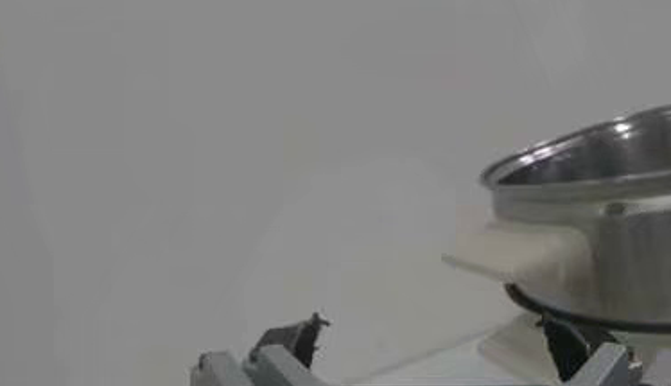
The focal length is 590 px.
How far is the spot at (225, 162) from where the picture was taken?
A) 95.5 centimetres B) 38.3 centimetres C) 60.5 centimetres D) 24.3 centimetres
C

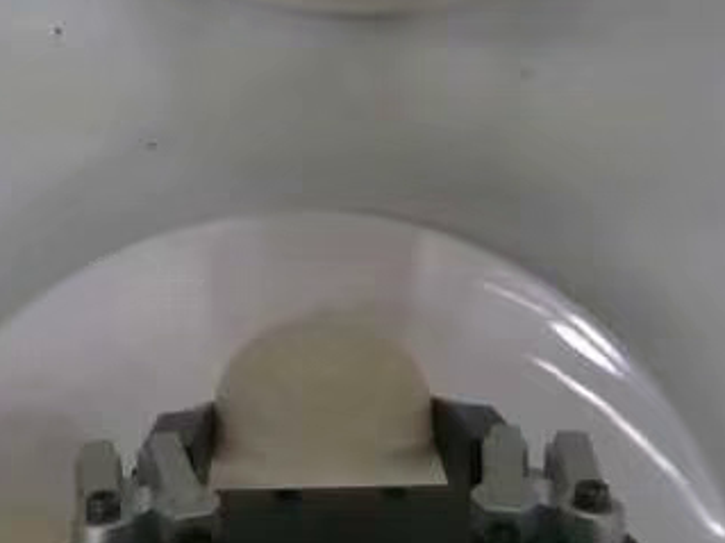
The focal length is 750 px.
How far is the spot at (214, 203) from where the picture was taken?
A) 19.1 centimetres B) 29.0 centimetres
B

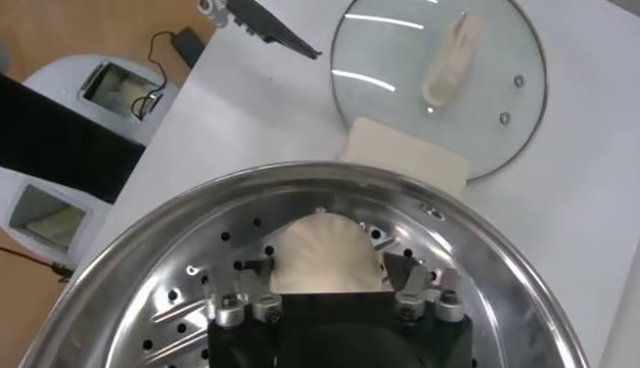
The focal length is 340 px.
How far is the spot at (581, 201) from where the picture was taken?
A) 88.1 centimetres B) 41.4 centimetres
B

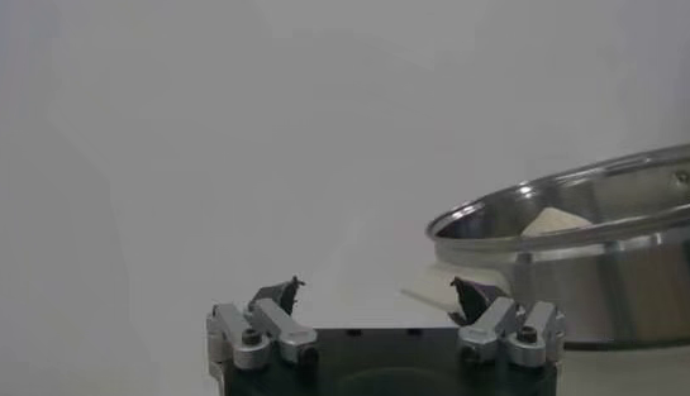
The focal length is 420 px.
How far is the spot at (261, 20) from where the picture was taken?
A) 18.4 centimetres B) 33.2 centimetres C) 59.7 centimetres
C

